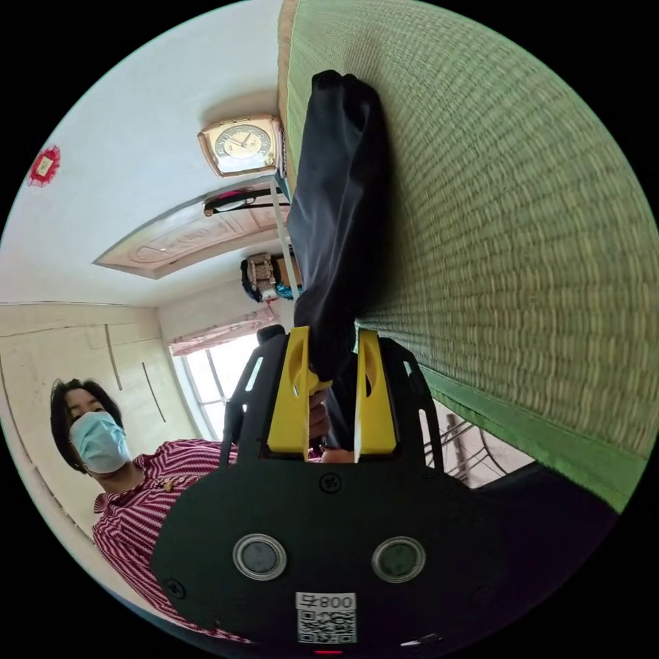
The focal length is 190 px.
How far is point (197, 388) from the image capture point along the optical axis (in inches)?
132.99

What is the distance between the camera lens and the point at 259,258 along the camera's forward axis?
2210mm

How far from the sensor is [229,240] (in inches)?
72.52

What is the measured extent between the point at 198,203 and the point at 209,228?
47.6 cm

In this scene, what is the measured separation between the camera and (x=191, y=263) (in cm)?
184.2

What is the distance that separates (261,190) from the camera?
1020 millimetres

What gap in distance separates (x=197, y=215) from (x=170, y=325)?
2.788 meters

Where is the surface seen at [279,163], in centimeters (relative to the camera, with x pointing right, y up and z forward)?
(-28.1, 88.5, 75.7)

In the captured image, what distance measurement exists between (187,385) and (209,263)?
8.883ft

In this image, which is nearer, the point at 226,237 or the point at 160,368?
the point at 226,237

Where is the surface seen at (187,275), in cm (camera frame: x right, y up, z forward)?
(-196.6, 78.0, 211.4)

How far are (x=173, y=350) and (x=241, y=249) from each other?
2.556 metres

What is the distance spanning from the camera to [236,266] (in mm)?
2450

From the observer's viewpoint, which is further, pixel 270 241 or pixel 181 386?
pixel 181 386

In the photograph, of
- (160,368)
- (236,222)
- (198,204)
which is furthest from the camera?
(160,368)

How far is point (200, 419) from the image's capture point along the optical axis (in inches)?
131.97

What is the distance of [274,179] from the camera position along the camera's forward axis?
91.7 centimetres

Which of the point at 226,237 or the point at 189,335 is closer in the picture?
the point at 226,237

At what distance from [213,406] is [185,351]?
1.320 metres

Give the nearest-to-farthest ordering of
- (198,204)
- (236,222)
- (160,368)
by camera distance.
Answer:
(198,204), (236,222), (160,368)

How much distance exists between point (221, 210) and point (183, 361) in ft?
11.266

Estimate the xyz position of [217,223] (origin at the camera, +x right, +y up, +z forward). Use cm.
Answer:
(-101.7, 96.7, 136.6)

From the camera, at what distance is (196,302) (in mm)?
2917
